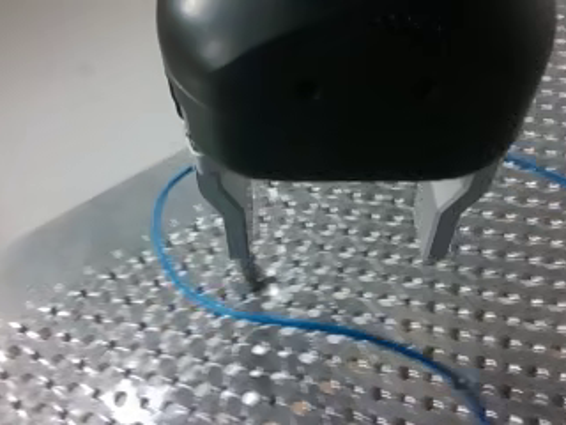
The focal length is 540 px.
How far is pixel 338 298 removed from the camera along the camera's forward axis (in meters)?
0.326

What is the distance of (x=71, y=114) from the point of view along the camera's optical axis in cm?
41.0

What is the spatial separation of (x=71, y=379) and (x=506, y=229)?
0.917 feet

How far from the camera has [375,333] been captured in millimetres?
312

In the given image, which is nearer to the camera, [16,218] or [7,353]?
[7,353]

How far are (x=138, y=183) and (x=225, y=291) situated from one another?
103mm

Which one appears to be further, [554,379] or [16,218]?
[16,218]

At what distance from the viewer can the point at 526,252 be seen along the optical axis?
0.333 meters

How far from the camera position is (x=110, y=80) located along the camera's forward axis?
0.426 meters

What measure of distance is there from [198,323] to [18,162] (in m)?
0.185

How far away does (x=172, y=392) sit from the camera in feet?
0.991

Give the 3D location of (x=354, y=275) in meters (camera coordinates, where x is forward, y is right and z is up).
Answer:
(0.331, 0.044, -0.039)

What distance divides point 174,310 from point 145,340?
2.4cm

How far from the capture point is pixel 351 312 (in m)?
0.319

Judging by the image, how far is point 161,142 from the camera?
1.287 feet

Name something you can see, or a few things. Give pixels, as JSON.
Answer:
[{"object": "cable", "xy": [267, 319]}]

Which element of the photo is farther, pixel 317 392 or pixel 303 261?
pixel 303 261

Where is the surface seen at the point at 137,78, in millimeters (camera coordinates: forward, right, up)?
(425, -113, 104)
